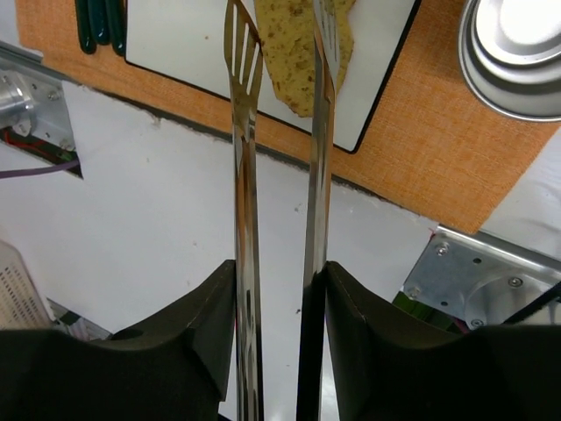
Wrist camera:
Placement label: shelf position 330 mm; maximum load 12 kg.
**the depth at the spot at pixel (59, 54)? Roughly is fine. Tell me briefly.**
Around 0.33m.

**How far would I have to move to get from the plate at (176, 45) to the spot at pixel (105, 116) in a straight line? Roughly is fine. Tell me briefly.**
Around 0.14m.

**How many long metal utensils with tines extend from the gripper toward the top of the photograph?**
Two

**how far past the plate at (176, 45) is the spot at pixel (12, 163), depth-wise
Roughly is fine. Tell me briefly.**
The spot at pixel (12, 163) is farther by 0.21m.

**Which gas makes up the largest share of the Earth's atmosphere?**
Nitrogen

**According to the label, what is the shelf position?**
330 mm

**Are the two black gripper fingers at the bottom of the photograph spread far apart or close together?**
Close together

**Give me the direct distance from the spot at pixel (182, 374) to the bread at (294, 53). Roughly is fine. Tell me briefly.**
The distance is about 0.21m.

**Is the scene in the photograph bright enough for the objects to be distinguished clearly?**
Yes, it is adequately lit.

